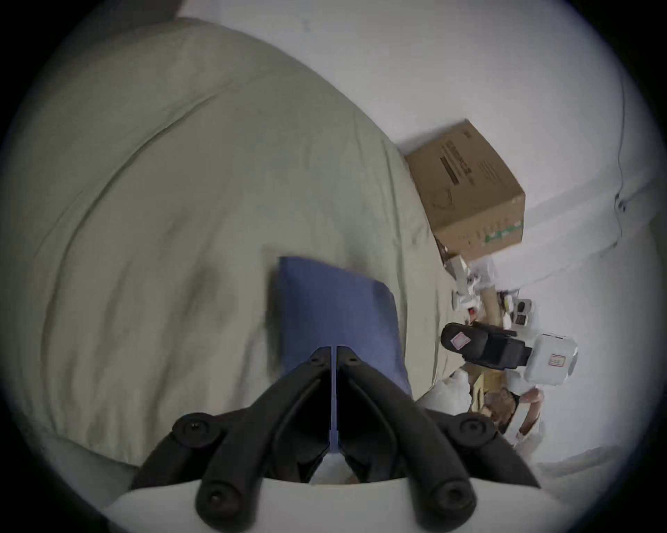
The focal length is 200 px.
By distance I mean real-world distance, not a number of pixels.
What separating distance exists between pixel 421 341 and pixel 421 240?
356 mm

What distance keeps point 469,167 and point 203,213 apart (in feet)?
3.599

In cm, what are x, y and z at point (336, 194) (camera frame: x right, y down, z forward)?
(0.4, -12.8, 33.0)

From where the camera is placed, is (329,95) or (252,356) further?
(329,95)

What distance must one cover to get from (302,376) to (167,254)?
5.69 inches

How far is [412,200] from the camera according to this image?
731 mm

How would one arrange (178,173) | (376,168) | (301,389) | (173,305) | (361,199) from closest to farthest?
(301,389), (173,305), (178,173), (361,199), (376,168)

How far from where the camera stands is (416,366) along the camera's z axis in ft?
1.158

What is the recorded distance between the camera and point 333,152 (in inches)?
14.96

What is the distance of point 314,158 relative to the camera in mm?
321

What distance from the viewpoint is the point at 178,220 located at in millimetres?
137

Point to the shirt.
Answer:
(335, 305)

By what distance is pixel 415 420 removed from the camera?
0.048m

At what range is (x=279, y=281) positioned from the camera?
0.195 metres

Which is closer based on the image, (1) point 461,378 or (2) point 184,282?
(2) point 184,282

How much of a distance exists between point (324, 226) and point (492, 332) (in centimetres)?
27.0

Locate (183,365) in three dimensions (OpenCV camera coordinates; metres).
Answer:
(-0.114, 0.075, 0.110)

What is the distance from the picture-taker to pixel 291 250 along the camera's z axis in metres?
0.223
